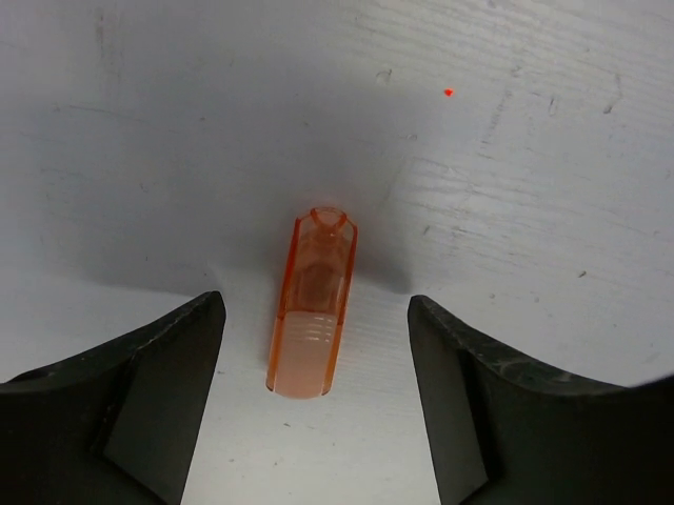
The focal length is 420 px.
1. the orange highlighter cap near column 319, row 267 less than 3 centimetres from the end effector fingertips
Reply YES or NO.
YES
